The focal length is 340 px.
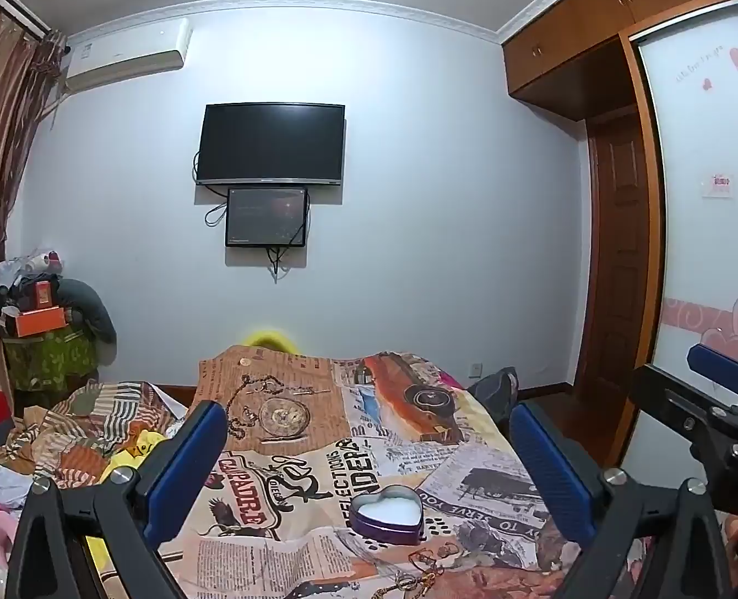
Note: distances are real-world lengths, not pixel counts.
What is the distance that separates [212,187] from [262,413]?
1.231m

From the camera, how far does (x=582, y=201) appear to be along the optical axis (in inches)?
77.29

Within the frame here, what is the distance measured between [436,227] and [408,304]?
44.2 centimetres

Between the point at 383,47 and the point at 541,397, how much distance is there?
248.2 centimetres

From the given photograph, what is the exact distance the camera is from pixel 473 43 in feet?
5.436

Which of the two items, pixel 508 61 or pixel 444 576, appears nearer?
pixel 444 576

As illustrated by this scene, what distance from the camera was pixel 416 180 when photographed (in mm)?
1708

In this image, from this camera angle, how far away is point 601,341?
5.988 feet

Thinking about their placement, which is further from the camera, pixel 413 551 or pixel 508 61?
pixel 508 61

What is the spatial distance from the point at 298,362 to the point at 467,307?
3.764ft

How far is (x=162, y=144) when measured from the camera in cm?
139.5

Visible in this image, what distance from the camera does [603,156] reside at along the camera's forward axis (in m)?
1.725

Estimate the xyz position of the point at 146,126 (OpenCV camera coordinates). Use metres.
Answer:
(-1.196, -0.944, 1.353)

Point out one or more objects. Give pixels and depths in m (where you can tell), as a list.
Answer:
- gold chain bracelet [396, 594]
- wooden wardrobe [616, 262]: 1.707 m
- purple heart-shaped tin [388, 512]: 0.380 m
- newspaper-print cloth [269, 553]: 0.311 m
- wall television [270, 143]: 1.460 m

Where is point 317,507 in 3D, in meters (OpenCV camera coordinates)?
(-0.072, 0.290, 0.405)

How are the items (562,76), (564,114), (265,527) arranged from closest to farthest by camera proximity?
(265,527), (562,76), (564,114)

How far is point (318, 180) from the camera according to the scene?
5.042 feet

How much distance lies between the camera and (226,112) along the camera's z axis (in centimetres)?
138.5
